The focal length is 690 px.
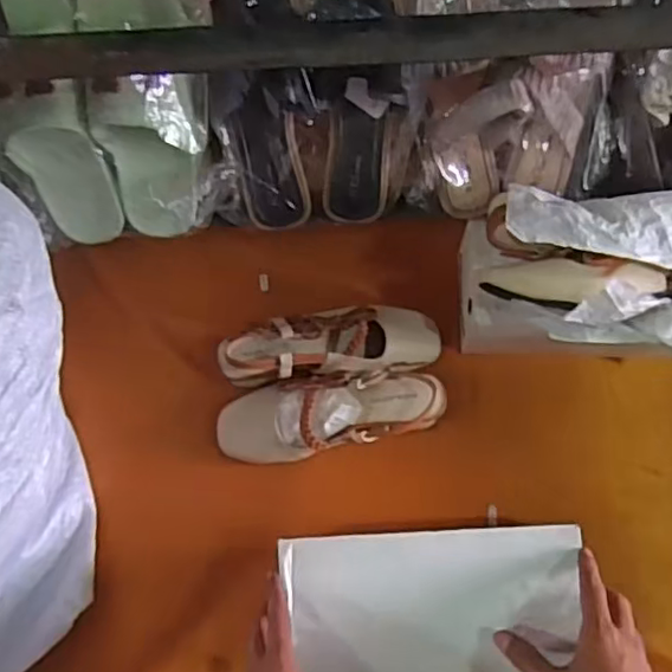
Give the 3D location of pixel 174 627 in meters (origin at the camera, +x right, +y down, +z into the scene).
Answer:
(-0.156, 0.283, 0.687)

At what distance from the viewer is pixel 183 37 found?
48.8 cm

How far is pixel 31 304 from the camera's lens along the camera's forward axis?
478mm

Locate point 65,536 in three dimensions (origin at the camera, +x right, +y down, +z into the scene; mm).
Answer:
(-269, 199, 704)

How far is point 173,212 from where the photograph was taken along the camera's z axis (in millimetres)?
675

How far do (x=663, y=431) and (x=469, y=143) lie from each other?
36.9 cm

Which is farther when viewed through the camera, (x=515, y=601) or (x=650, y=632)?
(x=650, y=632)

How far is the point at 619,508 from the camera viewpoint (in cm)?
72.1

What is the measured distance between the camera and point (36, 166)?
0.641 m

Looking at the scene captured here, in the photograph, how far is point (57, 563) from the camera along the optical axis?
0.699 metres

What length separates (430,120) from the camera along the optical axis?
65.3 centimetres

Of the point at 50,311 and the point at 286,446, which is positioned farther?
the point at 286,446

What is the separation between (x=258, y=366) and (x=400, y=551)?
0.233 metres

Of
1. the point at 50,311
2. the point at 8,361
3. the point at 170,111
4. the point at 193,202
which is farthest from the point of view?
the point at 193,202

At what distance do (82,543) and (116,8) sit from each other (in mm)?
503

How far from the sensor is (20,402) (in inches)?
18.94

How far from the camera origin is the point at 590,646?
521mm

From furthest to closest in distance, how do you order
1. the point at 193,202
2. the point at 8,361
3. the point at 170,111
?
the point at 193,202 → the point at 170,111 → the point at 8,361

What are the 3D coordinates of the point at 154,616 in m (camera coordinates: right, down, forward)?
(-0.176, 0.272, 0.687)

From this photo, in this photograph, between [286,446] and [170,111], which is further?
[286,446]

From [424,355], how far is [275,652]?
1.097 feet

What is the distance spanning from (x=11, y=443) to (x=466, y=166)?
1.538ft

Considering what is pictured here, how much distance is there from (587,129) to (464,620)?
457 mm
